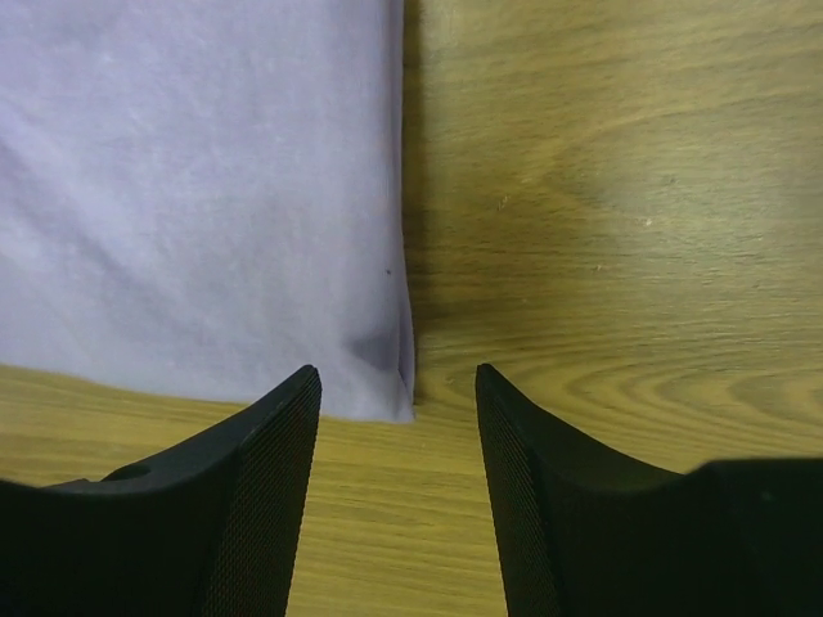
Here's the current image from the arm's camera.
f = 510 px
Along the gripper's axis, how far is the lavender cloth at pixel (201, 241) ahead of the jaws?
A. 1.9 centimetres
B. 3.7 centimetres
B. 3.7 centimetres
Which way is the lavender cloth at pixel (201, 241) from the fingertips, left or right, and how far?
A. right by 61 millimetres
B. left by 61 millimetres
B. left by 61 millimetres
